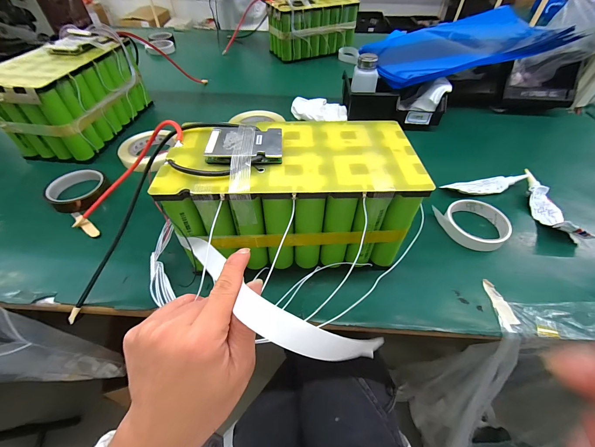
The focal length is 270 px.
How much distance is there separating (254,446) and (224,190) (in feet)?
1.157

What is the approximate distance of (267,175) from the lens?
273 millimetres

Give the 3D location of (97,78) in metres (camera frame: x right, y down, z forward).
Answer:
(-0.390, -0.282, 0.520)

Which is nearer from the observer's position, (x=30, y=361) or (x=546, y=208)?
(x=546, y=208)

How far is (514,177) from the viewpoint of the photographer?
46.2 cm

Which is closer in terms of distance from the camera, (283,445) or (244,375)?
(244,375)

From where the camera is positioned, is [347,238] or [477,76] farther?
[477,76]

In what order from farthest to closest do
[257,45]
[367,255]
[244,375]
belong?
[257,45] → [367,255] → [244,375]

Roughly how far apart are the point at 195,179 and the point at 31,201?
36.3cm

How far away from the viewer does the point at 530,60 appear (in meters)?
0.681

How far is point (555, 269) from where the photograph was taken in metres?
0.363

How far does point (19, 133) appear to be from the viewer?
1.586ft

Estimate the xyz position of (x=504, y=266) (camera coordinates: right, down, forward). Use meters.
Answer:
(0.287, 0.059, 0.371)

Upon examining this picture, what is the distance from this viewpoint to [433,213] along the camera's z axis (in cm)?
42.0

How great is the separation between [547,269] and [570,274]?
0.025 meters

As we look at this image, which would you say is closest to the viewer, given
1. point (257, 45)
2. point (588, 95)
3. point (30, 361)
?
point (30, 361)

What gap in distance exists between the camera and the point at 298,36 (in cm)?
83.8

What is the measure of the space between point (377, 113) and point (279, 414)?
593 mm

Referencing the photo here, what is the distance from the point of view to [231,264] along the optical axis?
20.7 centimetres

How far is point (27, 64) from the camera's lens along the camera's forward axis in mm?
476

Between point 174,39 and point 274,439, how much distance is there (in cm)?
128.6

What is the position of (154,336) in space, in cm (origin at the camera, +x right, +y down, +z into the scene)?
(-9.0, 7.1, 16.8)

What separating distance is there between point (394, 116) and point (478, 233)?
1.018 ft
